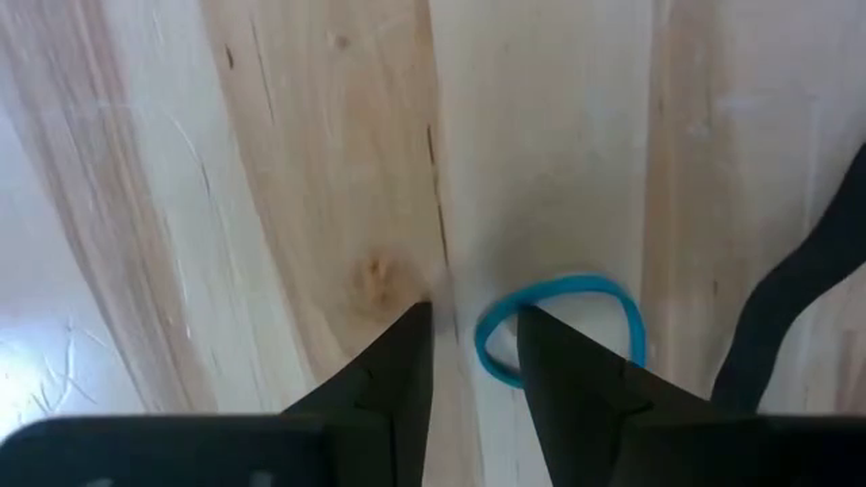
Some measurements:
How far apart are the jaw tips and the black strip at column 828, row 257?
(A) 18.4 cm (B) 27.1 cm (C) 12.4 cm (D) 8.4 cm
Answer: (D) 8.4 cm
